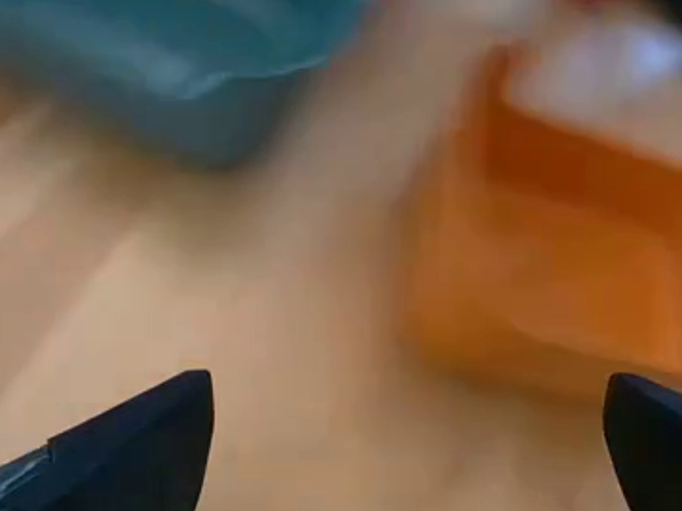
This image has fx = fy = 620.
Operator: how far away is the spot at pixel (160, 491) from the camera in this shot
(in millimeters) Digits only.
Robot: 83
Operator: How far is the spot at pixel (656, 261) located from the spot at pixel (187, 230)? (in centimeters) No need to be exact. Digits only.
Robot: 36
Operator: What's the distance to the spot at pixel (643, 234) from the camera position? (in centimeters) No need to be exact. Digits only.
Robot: 50
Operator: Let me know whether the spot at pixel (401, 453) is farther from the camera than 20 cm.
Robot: yes
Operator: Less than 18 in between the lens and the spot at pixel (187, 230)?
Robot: yes
